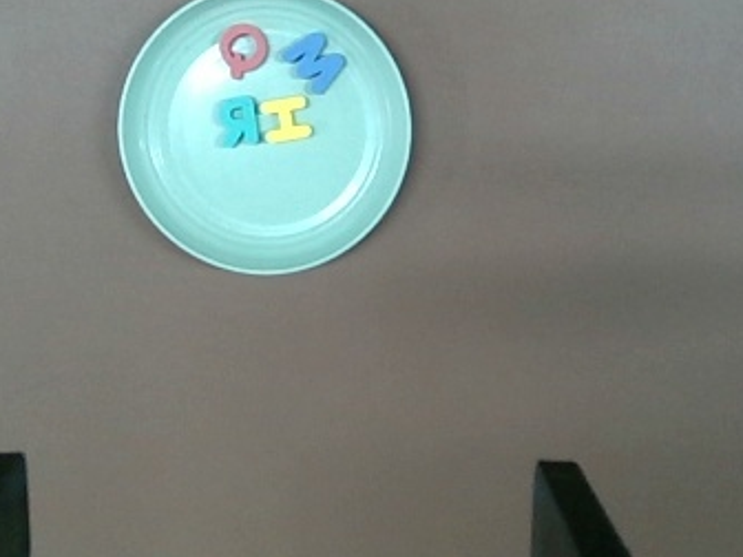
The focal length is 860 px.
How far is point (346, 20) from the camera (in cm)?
58.4
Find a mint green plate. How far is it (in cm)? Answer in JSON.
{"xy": [286, 213], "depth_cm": 61.2}
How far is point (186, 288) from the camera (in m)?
0.62
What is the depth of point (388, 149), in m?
0.60
